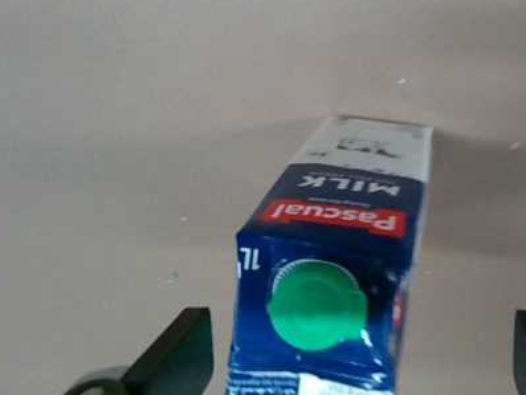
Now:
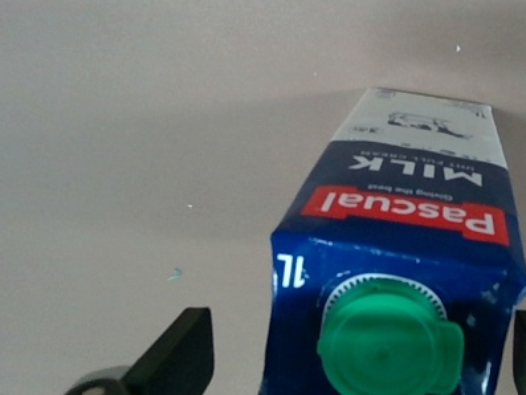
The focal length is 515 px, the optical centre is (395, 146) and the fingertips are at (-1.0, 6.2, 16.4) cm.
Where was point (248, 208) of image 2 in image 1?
[233, 218]
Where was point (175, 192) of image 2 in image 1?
[170, 207]
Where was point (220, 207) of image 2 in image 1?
[210, 218]
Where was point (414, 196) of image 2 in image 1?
[341, 205]
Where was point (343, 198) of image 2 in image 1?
[289, 207]
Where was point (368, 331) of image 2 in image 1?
[302, 297]
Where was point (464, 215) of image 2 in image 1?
[375, 217]
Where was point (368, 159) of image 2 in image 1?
[314, 178]
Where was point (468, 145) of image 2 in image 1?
[397, 163]
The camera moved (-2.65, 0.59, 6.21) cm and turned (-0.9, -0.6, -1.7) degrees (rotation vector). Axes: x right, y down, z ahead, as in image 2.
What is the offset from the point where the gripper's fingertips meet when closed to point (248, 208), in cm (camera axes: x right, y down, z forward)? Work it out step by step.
Match in image 1: (233, 218)
Lens distortion: small, but the parallax is too slight for a reliable depth
Depth ~ 34.4 cm
Right of the camera = (x - centre x) * depth / focal length = (248 - 395) * 34.4 / 515 = -9.8 cm
Down from the camera = (y - centre y) * depth / focal length = (208 - 146) * 34.4 / 515 = 4.1 cm
From the fingertips = (right, down, depth) - fingertips = (-9.8, 4.1, 34.4) - (-1.0, 6.2, 16.4) = (-8.8, -2.1, 18.0) cm
Between the fingers? no
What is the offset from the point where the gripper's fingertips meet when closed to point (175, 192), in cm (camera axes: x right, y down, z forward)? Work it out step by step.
Match in image 1: (170, 207)
Lens distortion: small
Corrected for the turn = (170, 207) rotated by (0.9, 0.6, 1.7) degrees = (175, 192)
Parallax in x = 175 - 175 = 0 px, too small to triangulate
Depth ~ 34.5 cm
Right of the camera = (x - centre x) * depth / focal length = (175 - 395) * 34.5 / 515 = -14.7 cm
Down from the camera = (y - centre y) * depth / focal length = (192 - 146) * 34.5 / 515 = 3.1 cm
From the fingertips = (right, down, depth) - fingertips = (-14.7, 3.1, 34.5) - (-1.0, 6.2, 16.4) = (-13.7, -3.1, 18.1) cm
Between the fingers? no
